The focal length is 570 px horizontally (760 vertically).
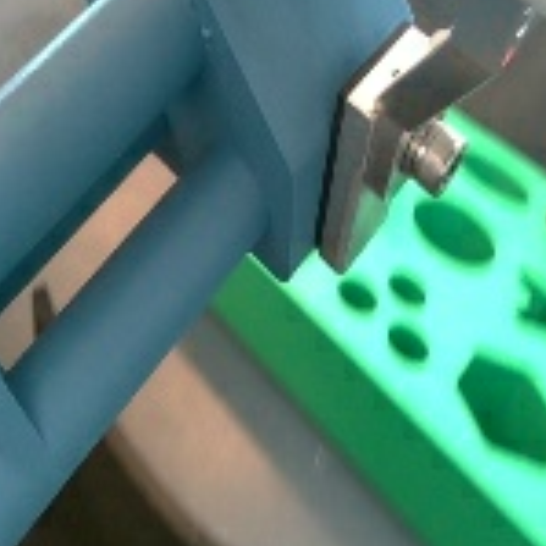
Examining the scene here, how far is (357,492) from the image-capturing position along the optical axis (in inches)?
11.97

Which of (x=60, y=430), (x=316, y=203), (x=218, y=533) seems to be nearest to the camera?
(x=60, y=430)

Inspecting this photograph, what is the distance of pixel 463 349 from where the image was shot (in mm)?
308

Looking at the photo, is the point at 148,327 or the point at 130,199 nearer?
the point at 148,327

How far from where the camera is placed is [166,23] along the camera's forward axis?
0.111 meters

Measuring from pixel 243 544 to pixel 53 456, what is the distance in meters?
0.183

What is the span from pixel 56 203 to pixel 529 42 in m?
0.492

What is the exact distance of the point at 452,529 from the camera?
0.280 meters

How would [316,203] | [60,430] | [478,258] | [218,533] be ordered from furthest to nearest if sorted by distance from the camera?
[478,258], [218,533], [316,203], [60,430]

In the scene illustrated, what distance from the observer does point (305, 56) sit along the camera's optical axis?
0.393 feet

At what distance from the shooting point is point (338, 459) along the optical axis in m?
0.312

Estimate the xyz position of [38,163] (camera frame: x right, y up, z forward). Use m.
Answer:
(-0.042, 0.015, 0.099)

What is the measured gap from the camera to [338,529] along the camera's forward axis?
0.948ft

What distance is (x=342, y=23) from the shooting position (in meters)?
0.125

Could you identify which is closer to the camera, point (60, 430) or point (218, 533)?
point (60, 430)

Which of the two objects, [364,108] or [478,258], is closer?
[364,108]

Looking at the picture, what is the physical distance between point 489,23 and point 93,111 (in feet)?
0.232

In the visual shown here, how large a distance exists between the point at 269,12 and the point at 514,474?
216 millimetres

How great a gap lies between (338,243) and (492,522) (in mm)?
175

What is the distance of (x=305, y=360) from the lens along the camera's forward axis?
31.0 centimetres

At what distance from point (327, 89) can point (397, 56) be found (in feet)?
0.049

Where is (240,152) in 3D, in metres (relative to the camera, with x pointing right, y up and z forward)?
(-0.008, 0.020, 0.127)

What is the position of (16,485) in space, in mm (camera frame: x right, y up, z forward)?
(-47, -29, 102)
